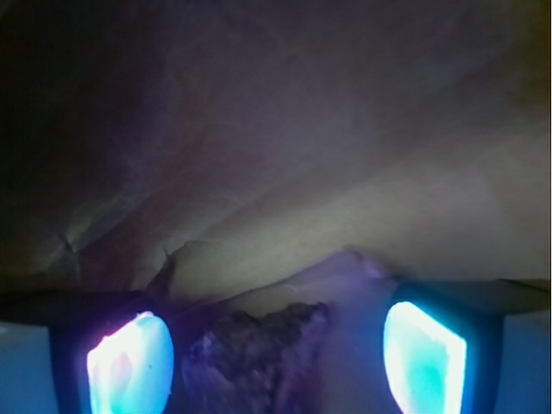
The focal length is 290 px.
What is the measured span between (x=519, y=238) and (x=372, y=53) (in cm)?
5.7

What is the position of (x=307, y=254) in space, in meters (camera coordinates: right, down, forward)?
(0.012, 0.012, 0.079)

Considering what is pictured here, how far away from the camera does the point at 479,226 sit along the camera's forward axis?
6.8 cm

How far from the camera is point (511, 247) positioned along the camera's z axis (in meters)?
0.065

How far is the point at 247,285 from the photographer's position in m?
0.082

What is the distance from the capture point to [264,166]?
0.252 feet

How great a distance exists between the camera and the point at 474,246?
0.067m

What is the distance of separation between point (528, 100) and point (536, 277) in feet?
0.151

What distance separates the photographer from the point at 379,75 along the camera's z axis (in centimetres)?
6.8

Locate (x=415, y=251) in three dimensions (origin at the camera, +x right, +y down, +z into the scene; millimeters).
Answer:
(39, 10, 72)

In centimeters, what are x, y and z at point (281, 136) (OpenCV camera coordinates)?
(0.5, -1.9, 7.4)

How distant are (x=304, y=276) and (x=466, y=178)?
0.163 feet

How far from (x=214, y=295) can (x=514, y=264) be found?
7.9 centimetres

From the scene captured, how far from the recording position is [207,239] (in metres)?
0.083

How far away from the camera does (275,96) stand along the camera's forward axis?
69mm

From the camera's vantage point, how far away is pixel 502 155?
0.225 feet
